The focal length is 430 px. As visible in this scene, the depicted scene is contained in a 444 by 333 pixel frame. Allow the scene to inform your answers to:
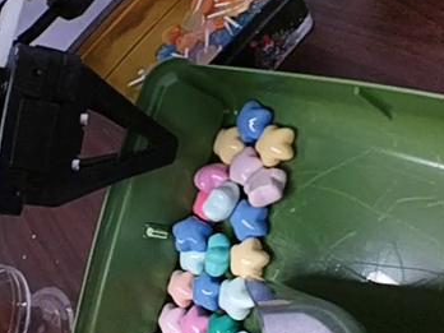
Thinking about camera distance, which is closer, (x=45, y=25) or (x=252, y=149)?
(x=45, y=25)

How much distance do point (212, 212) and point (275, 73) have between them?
89mm

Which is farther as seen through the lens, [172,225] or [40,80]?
[172,225]

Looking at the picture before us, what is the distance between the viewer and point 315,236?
0.680ft

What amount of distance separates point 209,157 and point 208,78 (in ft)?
0.16

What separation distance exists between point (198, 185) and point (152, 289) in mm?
69

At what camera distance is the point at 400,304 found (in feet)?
0.55

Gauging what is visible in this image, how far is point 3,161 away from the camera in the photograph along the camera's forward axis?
0.488 feet

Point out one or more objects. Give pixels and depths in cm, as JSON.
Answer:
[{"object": "green tray", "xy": [430, 175], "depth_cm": 16.7}]

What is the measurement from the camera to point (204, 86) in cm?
24.5

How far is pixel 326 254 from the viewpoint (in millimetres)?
200

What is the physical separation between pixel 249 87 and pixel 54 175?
0.362 ft

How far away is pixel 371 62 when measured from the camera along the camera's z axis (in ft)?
0.98

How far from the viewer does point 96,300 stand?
0.781ft

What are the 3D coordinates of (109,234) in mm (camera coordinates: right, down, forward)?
(-64, 37, 236)

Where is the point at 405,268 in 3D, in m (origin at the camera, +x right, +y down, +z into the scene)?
(0.077, 0.043, 0.168)

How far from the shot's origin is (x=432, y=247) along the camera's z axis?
16.1 centimetres

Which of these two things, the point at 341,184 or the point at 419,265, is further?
the point at 341,184
